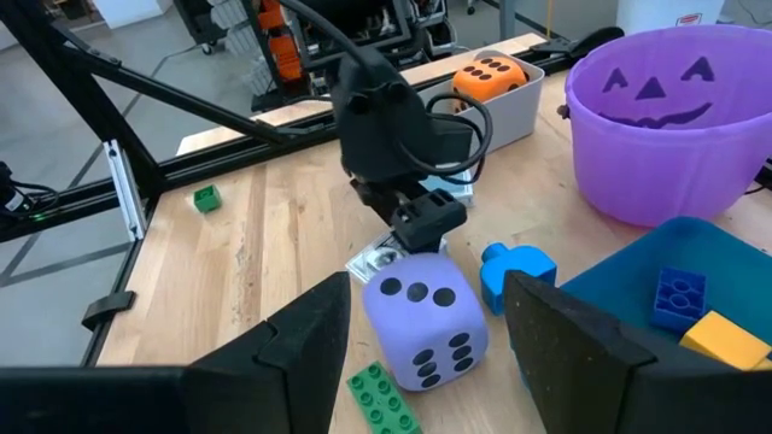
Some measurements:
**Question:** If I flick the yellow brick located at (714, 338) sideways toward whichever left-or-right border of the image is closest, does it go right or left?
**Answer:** right

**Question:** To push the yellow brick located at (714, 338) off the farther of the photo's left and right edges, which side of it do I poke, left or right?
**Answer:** right

